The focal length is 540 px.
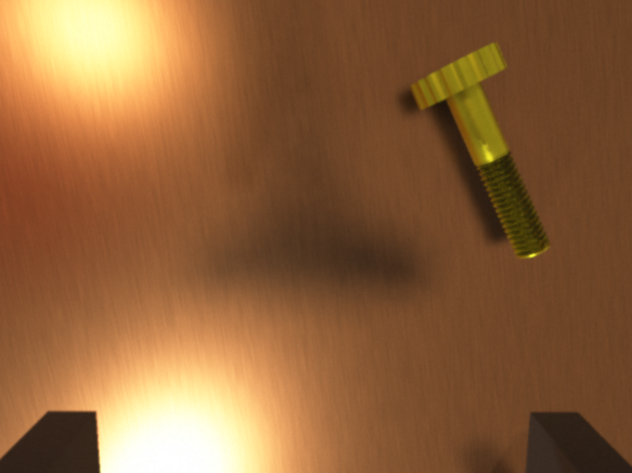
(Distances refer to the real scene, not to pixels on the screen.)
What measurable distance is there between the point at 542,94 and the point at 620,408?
12.1cm

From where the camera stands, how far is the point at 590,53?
18.3cm

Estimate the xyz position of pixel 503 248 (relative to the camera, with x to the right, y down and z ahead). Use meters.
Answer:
(0.067, 0.004, 0.193)

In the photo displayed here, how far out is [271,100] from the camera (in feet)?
0.604

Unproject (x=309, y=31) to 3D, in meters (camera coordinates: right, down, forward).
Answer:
(-0.002, -0.069, 0.181)

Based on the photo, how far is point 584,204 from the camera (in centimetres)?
19.1

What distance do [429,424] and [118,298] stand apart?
0.125 metres

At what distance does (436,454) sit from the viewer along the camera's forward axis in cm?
20.4

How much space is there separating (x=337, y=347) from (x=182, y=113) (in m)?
0.100

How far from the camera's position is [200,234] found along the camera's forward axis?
0.625 feet

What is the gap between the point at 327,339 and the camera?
197mm

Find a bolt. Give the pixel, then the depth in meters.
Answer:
(487,143), 0.167 meters

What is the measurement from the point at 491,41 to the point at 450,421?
5.42 inches

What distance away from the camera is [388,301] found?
0.639ft

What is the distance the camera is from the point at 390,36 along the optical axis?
181 mm
